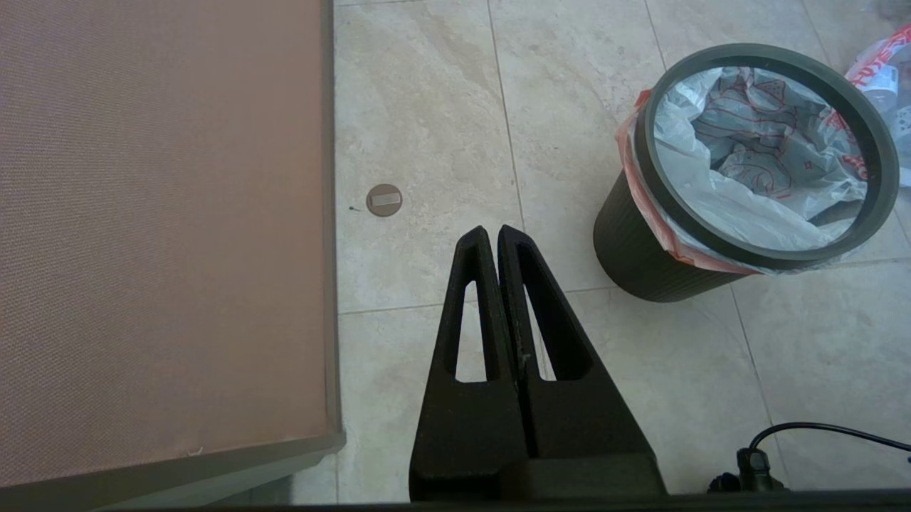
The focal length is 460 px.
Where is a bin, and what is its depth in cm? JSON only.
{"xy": [672, 253], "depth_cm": 46.4}
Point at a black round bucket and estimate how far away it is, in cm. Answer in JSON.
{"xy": [643, 269], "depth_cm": 59.8}
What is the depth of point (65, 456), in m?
0.203
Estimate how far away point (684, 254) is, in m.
0.456
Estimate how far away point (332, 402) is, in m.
0.610
